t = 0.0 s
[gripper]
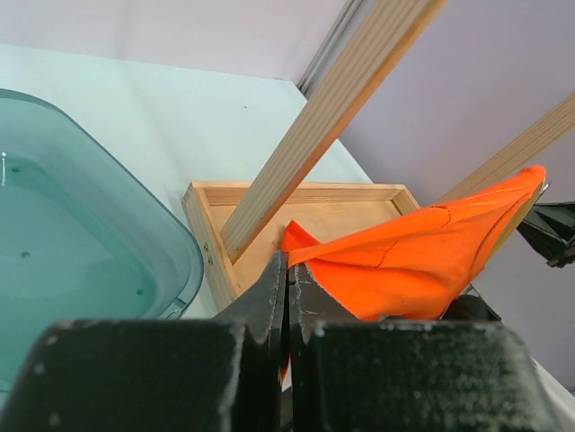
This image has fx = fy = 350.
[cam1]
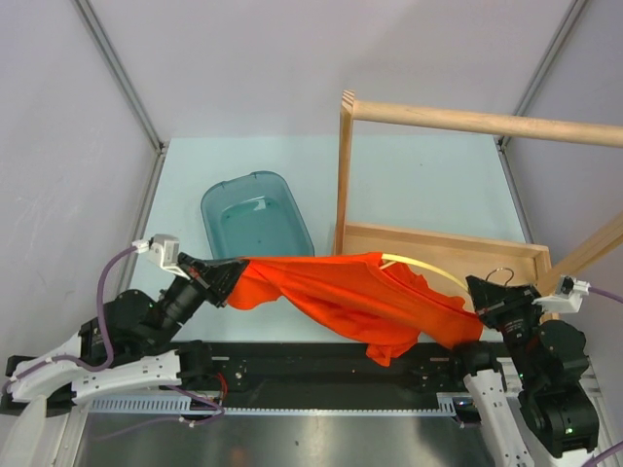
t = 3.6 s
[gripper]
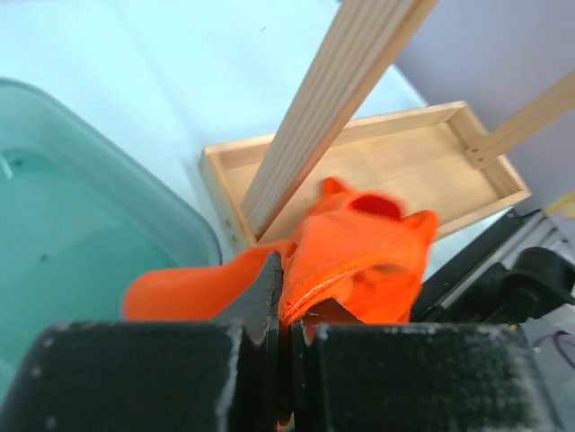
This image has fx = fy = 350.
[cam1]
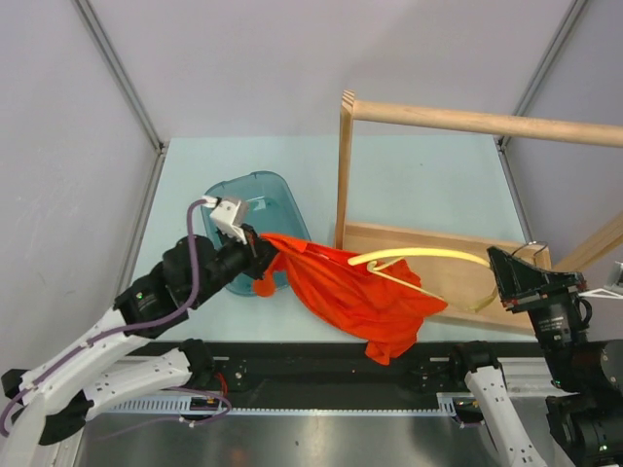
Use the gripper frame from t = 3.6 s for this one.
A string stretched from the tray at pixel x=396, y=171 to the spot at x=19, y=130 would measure 56.6 cm.
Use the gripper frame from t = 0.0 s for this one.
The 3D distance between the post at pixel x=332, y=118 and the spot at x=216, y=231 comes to 25.6 cm.
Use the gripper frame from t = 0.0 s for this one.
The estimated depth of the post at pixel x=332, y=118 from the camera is 32.4 cm.
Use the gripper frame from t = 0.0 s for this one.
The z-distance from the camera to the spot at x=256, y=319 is 8.0 cm.
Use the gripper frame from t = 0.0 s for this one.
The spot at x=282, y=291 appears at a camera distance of 10.3 cm.
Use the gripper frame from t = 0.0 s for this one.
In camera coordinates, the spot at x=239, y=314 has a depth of 8.4 cm.
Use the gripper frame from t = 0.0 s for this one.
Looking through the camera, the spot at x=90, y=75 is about 64.0 cm away.
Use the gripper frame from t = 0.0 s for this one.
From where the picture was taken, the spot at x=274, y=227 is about 63.7 cm away.
